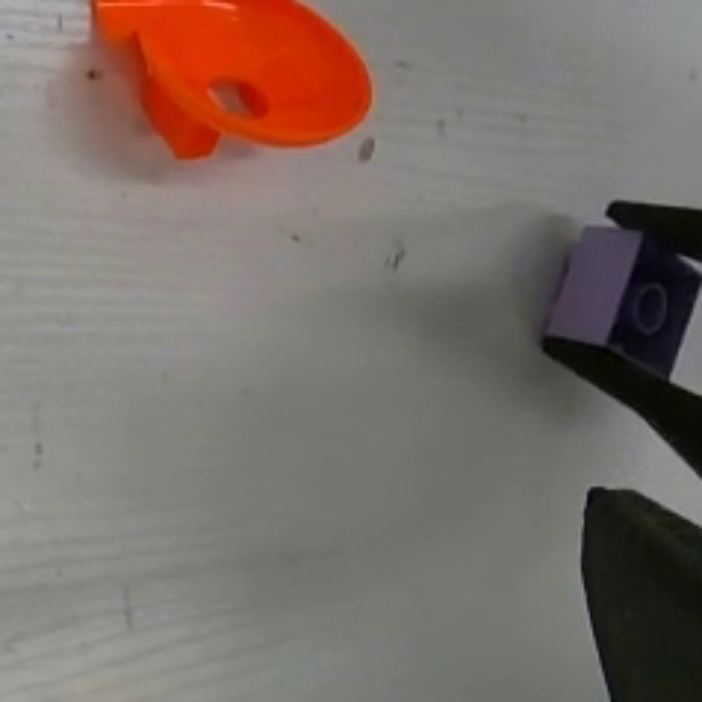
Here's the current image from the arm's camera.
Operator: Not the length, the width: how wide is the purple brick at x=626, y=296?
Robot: Approximately 35 millimetres
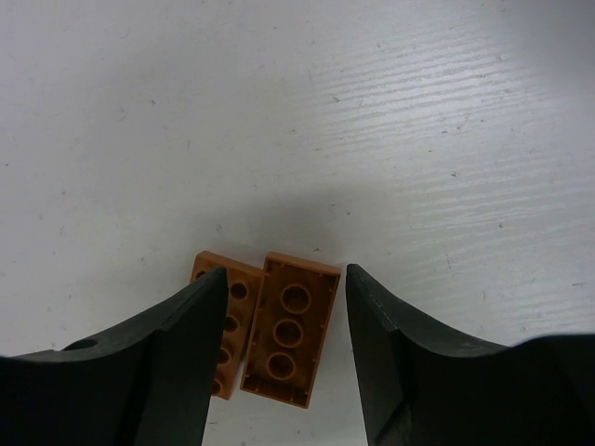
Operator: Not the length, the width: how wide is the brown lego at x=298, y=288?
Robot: Approximately 30 millimetres
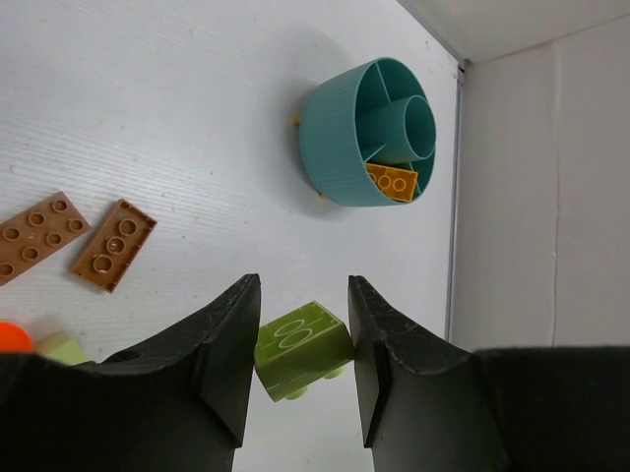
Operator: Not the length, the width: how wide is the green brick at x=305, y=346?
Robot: Approximately 33 millimetres
